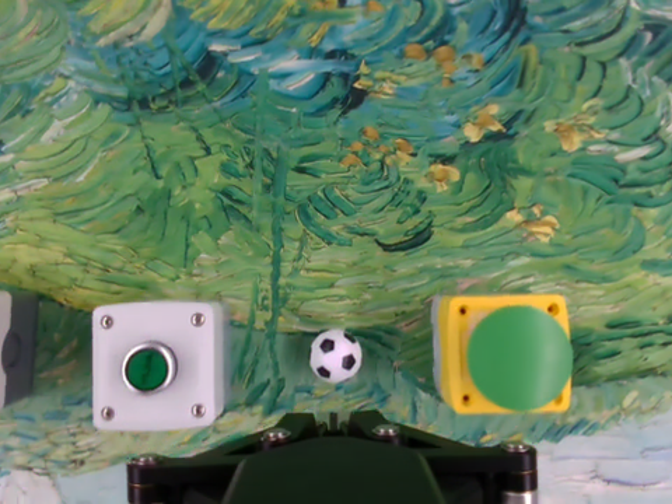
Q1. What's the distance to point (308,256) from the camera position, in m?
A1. Point (308,256) sits about 0.447m away.

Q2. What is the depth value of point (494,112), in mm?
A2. Estimated at 455mm.

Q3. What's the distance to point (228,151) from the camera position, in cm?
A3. About 44.8cm from the camera.

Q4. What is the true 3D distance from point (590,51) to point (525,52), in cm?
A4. Roughly 4.6cm in a straight line.

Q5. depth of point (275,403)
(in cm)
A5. It's 44.1cm away.

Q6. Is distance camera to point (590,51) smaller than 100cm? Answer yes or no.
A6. Yes

